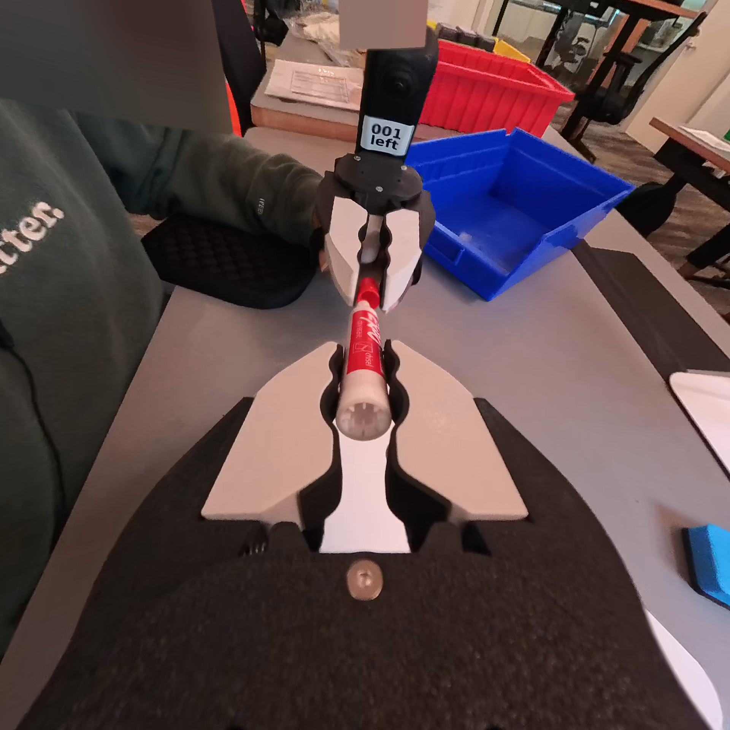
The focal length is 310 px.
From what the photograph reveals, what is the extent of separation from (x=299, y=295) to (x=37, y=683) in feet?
1.031

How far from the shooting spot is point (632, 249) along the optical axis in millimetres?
552

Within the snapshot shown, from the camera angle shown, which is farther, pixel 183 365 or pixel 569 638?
pixel 183 365

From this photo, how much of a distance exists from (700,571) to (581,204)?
1.624 ft

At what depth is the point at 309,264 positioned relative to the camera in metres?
0.360

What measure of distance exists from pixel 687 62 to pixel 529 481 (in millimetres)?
6010

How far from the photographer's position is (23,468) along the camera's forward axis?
169 millimetres

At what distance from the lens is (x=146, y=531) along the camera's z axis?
6.0 cm

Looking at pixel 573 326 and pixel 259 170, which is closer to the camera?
pixel 259 170

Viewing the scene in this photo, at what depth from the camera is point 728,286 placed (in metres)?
1.941

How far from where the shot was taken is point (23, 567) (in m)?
0.172

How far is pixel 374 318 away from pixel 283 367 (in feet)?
0.487

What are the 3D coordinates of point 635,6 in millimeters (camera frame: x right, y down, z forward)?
(1823, -2412, 2061)

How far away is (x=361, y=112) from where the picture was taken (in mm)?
231

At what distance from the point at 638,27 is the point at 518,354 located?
3.971 meters

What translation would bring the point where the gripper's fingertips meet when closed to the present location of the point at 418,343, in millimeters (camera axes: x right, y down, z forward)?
(58, -14, 187)

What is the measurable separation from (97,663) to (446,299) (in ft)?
1.272

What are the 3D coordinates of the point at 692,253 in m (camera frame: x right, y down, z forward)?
(1.846, -0.626, 1.724)

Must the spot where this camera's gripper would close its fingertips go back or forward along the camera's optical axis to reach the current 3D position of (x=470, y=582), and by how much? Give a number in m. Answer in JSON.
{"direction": "back", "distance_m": 0.095}

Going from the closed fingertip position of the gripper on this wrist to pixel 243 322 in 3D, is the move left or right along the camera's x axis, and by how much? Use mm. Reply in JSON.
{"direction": "left", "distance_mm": 121}

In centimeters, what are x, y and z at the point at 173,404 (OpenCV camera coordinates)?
(-15.4, 3.2, 24.6)

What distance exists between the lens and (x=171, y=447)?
227mm

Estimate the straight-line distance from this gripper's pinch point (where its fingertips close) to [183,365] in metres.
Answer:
0.201

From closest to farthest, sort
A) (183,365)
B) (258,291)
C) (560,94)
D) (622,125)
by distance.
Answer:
(183,365), (258,291), (560,94), (622,125)

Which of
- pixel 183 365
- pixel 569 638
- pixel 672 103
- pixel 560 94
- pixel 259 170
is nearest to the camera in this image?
pixel 569 638

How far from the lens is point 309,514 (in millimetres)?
70

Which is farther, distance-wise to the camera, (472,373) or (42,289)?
(472,373)
